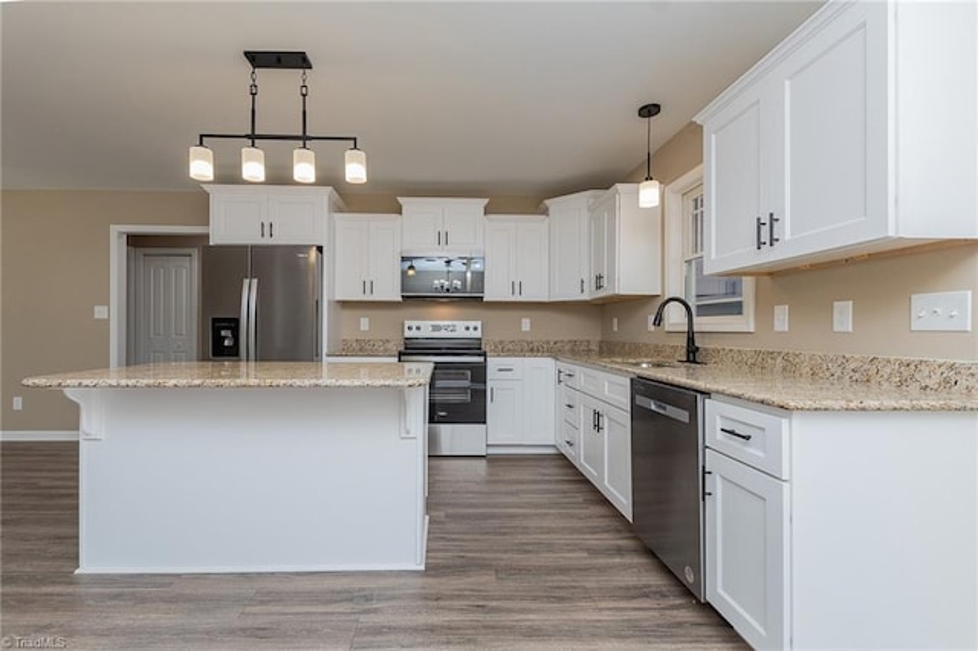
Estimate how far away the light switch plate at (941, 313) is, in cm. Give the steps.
Opposite edges: (910, 311), (972, 311)
Actual span ≈ 19.4 cm
Apparent span = 972 − 910 = 62 px
Focal length ≈ 500 px
Distance from the camera = focal length × actual span / apparent span = 500 × 19.4 / 62 = 156.5 cm
